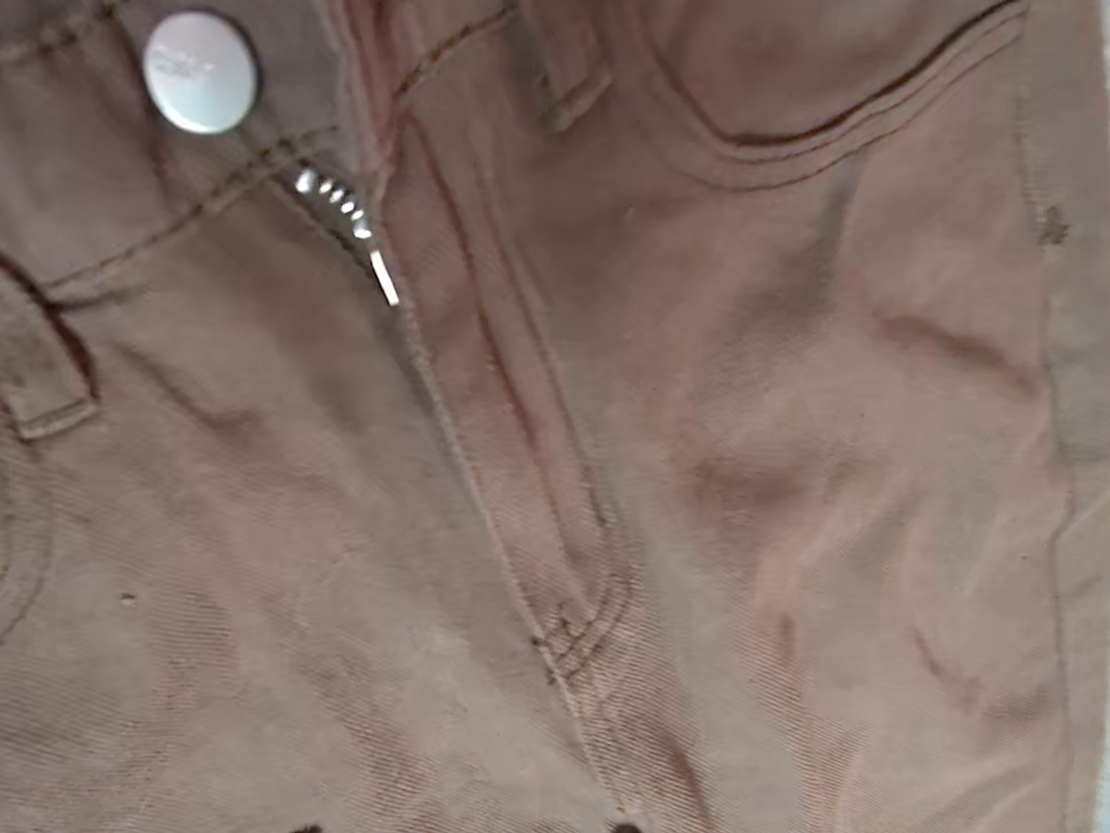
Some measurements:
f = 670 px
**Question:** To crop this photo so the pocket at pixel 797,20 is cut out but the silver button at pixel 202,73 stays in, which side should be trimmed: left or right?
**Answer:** right

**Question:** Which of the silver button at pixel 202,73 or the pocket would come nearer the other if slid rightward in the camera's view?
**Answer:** the silver button

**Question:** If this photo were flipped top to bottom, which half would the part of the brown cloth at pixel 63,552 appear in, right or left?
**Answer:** left

